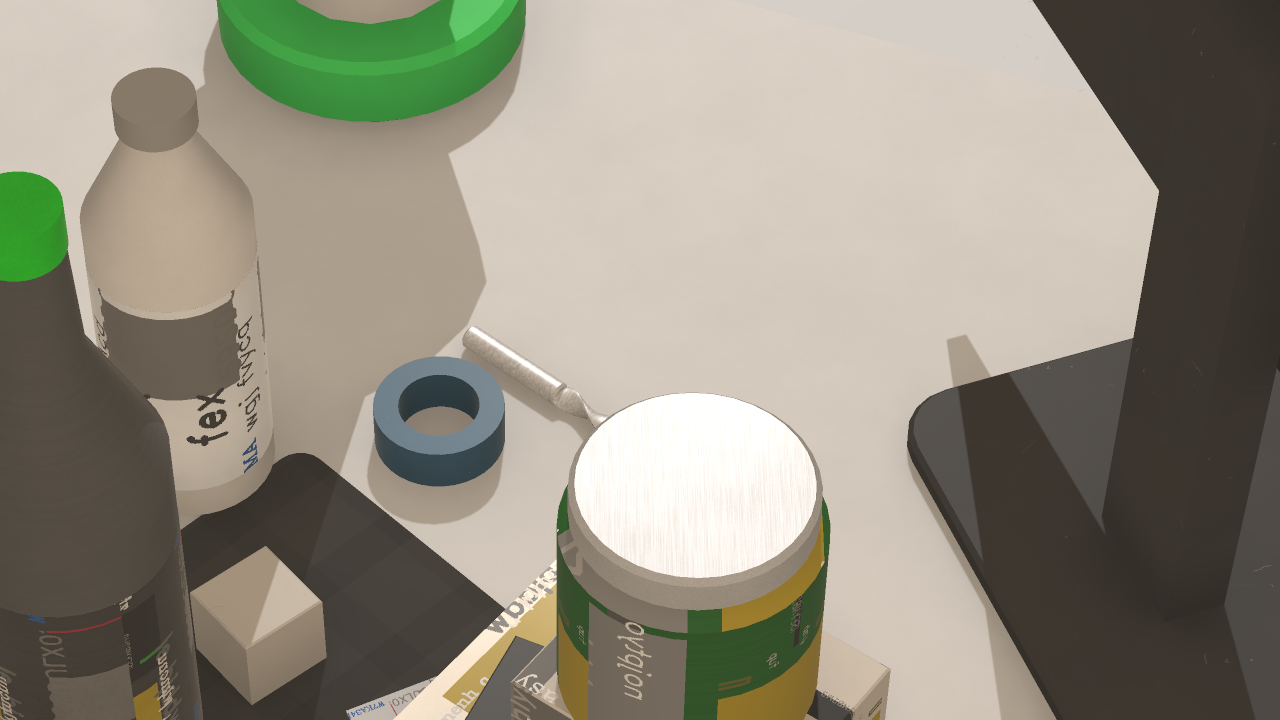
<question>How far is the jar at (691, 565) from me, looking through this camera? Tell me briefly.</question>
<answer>Its depth is about 1.07 meters.</answer>
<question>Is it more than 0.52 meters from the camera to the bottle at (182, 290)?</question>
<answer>Yes.</answer>
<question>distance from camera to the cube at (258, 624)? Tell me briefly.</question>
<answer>Somewhere near 1.31 meters.</answer>
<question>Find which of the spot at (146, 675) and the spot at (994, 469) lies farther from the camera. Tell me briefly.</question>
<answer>The spot at (994, 469), by depth.</answer>
